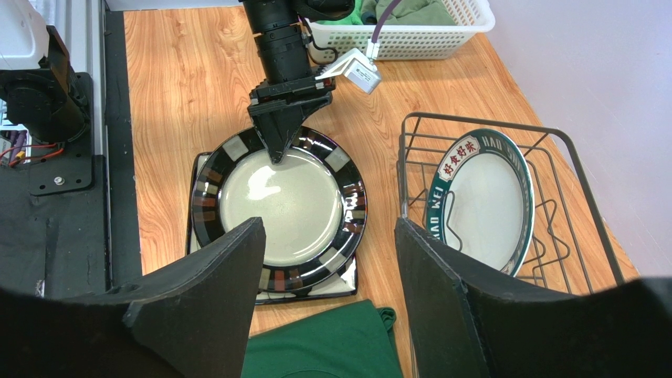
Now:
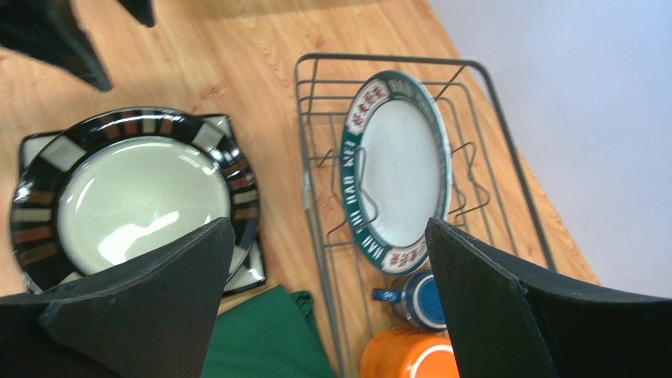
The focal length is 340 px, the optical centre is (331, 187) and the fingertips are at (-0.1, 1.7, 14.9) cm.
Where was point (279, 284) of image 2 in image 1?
[366, 299]
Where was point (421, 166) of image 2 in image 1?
[505, 209]
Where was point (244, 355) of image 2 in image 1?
[333, 351]
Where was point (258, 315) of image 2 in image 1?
[348, 320]
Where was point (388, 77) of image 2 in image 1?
[480, 134]
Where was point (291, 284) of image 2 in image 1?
[376, 302]
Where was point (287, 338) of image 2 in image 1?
[370, 345]
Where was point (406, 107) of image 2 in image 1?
[495, 159]
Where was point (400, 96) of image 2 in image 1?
[491, 150]
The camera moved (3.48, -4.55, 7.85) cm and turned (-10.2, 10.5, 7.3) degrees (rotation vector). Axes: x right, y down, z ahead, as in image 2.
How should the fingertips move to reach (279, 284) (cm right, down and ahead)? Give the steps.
Match in image 1: (366, 299)
Lens distortion: small
Corrected for the turn = (366, 299) rotated by (10.2, -10.5, -7.3) degrees = (313, 233)
Parallax in y = 233 - 284 = -51 px
Pixels from centre = 233 - 187 = 46 px
Depth = (focal length * move down - pixels from centre * move ahead) / parallax = (340 * (-4.55) - 46 * 7.85) / (-51) = (-1547 - 361.1) / (-51) = -1908.1 / (-51) = 37.4 cm
Right of the camera = (x - centre x) * depth / focal length = (279 - 331) * 37.4 / 340 = -5.7 cm
Down from the camera = (y - centre y) * depth / focal length = (284 - 187) * 37.4 / 340 = 10.7 cm
From the fingertips = (right, down, depth) - fingertips = (-5.7, 10.7, 37.4) - (-0.1, 1.7, 14.9) = (-5.6, 9.0, 22.5) cm
Is that point where the fingertips would close? no
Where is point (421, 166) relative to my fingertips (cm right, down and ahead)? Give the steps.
Match in image 1: (505, 209)
Lens distortion: small
Corrected for the turn = (505, 209) rotated by (10.2, -10.5, -7.3) degrees = (431, 132)
Parallax in y = 132 - 166 = -34 px
Pixels from centre = 132 - 187 = -55 px
Depth = (focal length * move down - pixels from centre * move ahead) / parallax = (340 * (-4.55) - (-55) * 7.85) / (-34) = (-1547 - (-431.75)) / (-34) = -1115.25 / (-34) = 32.8 cm
Right of the camera = (x - centre x) * depth / focal length = (421 - 331) * 32.8 / 340 = 8.7 cm
Down from the camera = (y - centre y) * depth / focal length = (166 - 187) * 32.8 / 340 = -2.0 cm
From the fingertips = (right, down, depth) - fingertips = (8.7, -2.0, 32.8) - (-0.1, 1.7, 14.9) = (8.8, -3.7, 17.9) cm
Is that point where the fingertips would close? no
